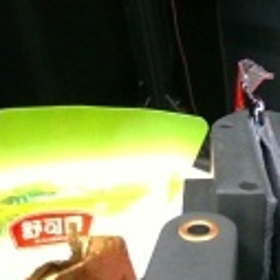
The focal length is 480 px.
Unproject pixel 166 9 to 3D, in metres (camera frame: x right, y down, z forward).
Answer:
(0.086, -0.402, 1.471)

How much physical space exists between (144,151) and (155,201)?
0.030 metres

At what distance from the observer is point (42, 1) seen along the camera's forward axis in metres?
1.347

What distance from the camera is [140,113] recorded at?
0.242m

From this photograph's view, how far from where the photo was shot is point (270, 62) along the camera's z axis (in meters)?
1.559

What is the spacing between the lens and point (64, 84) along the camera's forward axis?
145.2 cm

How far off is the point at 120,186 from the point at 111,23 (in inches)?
51.86

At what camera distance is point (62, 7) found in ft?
4.556

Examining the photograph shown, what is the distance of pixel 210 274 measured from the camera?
0.061m

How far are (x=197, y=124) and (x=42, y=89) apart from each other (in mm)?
1202

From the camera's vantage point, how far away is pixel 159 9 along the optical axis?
4.735 feet

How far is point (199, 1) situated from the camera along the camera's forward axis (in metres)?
1.522

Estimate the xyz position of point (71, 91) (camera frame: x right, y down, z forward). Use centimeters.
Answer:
(-19.6, -14.6, 147.3)

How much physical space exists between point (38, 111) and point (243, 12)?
141.0 cm

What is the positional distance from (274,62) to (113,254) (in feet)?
4.845

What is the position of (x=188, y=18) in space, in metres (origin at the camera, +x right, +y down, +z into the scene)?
(0.159, -0.389, 1.516)

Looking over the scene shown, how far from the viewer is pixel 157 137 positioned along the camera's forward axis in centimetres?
25.0
